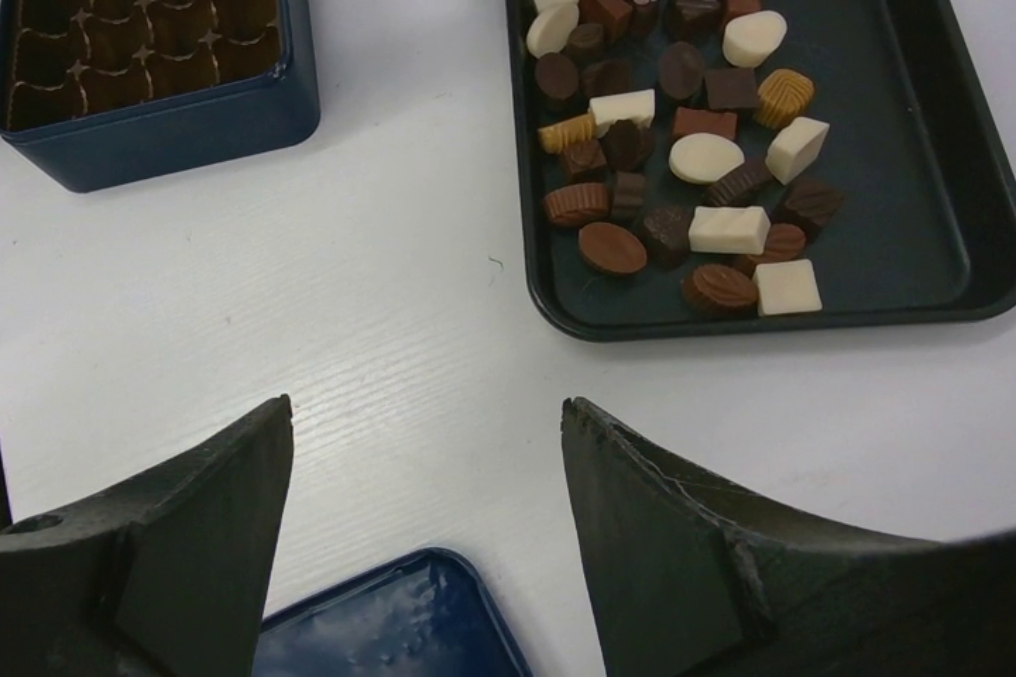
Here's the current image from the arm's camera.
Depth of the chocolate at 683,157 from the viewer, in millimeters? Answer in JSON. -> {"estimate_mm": 331}
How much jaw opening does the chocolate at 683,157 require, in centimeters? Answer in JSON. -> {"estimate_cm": 3.9}
